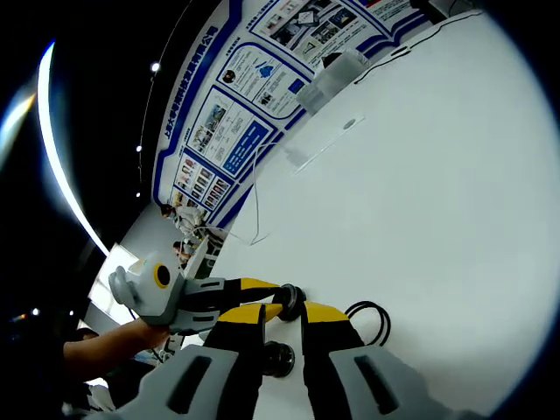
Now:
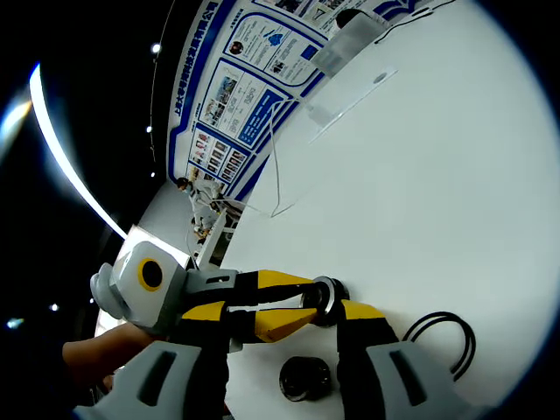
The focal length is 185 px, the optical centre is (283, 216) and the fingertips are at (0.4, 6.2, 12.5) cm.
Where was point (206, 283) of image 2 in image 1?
[201, 286]
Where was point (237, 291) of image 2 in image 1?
[225, 292]
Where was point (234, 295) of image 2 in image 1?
[223, 295]
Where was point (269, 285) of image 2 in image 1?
[249, 287]
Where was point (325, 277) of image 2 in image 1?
[289, 284]
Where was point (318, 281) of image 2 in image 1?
[283, 287]
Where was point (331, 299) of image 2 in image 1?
[292, 299]
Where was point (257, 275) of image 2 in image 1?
[240, 281]
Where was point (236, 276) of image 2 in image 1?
[224, 281]
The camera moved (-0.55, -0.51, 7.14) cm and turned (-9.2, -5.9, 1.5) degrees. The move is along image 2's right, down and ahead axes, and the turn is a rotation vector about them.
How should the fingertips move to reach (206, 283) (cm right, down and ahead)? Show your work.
In image 1: (201, 286)
Lens distortion: too large to triangulate
Depth: about 16.2 cm
Right of the camera: about -7.5 cm
Down from the camera: about 6.5 cm
From the fingertips = (right, down, depth) - fingertips = (-7.5, 6.5, 16.2) - (0.4, 6.2, 12.5) = (-7.9, 0.3, 3.7) cm
Between the fingers? no
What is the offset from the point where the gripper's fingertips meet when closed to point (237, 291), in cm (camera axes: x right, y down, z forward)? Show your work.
In image 1: (225, 292)
Lens distortion: too large to triangulate
Depth: about 15.1 cm
Right of the camera: about -4.1 cm
Down from the camera: about 6.6 cm
From the fingertips = (right, down, depth) - fingertips = (-4.1, 6.6, 15.1) - (0.4, 6.2, 12.5) = (-4.5, 0.4, 2.6) cm
Between the fingers? no
